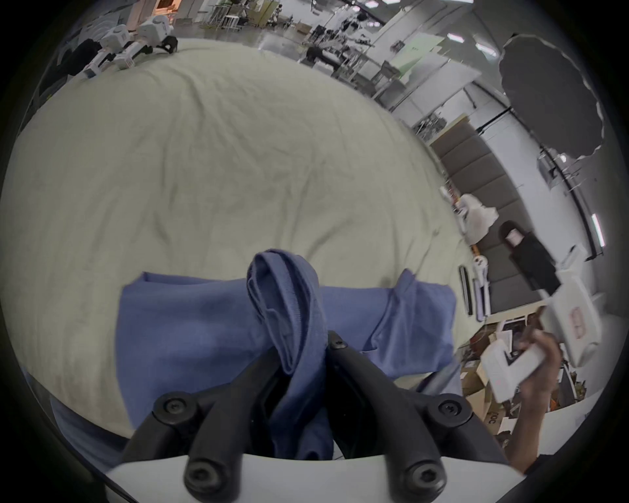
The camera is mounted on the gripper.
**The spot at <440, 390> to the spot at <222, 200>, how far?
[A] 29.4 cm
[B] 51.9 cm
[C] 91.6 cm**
[B] 51.9 cm

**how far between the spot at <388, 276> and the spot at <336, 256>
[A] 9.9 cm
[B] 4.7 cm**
[A] 9.9 cm

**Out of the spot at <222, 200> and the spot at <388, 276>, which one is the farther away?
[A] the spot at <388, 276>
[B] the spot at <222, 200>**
[A] the spot at <388, 276>

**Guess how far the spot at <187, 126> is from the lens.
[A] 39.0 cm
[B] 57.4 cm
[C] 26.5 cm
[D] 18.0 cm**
[D] 18.0 cm

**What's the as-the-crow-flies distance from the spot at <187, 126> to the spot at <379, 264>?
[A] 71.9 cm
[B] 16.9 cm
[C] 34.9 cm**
[C] 34.9 cm

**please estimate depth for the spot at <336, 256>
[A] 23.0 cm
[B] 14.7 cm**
[A] 23.0 cm

